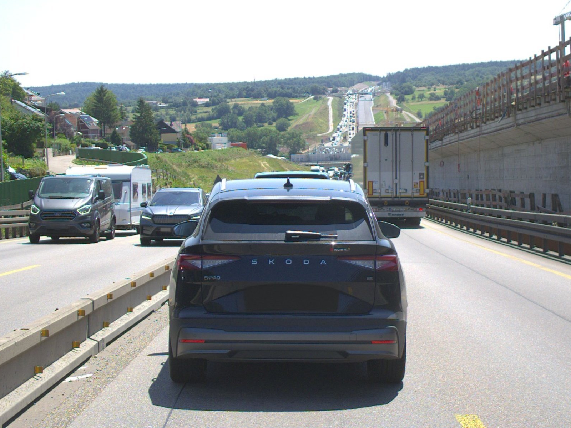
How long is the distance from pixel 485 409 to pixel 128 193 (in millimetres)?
34481

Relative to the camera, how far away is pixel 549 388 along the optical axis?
945 cm

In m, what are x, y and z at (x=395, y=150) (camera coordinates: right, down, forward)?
(4.30, -2.46, 47.81)

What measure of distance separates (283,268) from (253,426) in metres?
1.15

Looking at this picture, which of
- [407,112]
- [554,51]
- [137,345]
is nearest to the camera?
[137,345]

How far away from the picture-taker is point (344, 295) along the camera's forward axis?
8412 millimetres

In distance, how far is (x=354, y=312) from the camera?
27.9 ft

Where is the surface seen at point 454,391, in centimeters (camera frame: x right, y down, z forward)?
(129, 135, 935)

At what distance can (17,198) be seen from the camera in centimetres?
4636

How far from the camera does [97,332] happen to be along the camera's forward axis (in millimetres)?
11163

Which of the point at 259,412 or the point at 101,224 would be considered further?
the point at 101,224

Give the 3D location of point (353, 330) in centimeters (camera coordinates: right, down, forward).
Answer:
(47, 79, 842)

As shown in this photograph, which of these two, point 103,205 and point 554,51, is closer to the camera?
point 103,205

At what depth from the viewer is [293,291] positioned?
333 inches

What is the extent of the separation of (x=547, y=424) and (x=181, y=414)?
2.44m

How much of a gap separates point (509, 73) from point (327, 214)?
4360 cm

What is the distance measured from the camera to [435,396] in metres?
9.02

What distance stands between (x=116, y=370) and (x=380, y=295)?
2875 mm

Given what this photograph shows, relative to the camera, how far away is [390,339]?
8.43 metres

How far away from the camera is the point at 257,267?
847 centimetres

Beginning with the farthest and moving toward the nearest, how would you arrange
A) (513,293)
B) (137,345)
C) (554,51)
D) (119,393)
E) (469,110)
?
(469,110) → (554,51) → (513,293) → (137,345) → (119,393)

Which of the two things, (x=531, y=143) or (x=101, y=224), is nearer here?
(x=101, y=224)

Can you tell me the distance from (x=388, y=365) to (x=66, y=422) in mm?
2227
